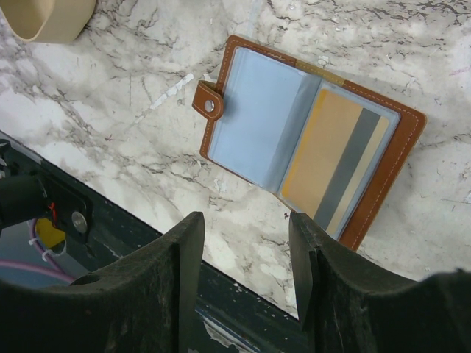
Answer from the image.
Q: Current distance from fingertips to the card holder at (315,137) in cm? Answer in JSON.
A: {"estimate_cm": 9.4}
